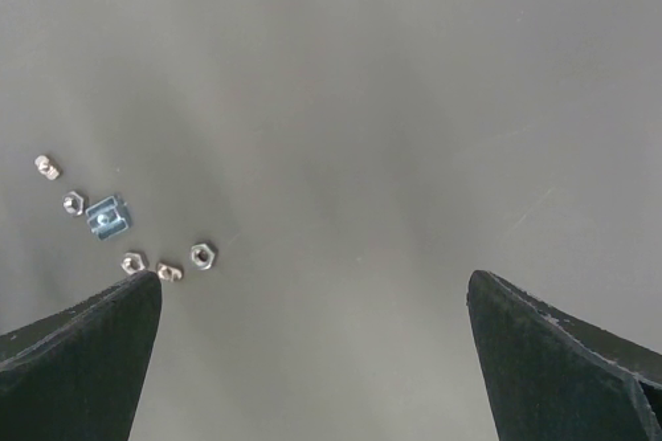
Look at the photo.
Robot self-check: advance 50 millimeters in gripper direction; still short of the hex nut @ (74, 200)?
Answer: yes
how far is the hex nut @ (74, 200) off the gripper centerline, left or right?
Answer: That's 136 millimeters to the left.
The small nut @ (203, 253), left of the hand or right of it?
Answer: left
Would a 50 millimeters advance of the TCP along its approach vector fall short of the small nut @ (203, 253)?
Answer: yes
